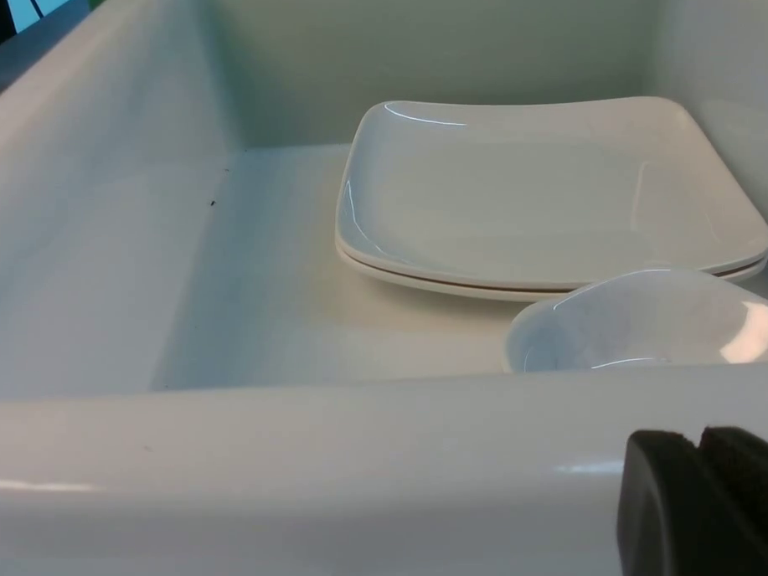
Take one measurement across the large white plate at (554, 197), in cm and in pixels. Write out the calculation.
Physical size: about 23.7 cm
Edges: (339, 199), (741, 190)
Size in the image = sqrt((741 - 339)^2 + (199 - 190)^2) = 402 px
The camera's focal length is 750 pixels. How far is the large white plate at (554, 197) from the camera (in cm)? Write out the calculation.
Distance from the camera = focal length * physical size / size in the image = 750 * 23.7 / 402 = 44.2 cm
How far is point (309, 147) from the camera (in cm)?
59.9
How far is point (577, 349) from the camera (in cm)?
32.3
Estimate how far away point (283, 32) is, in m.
0.564
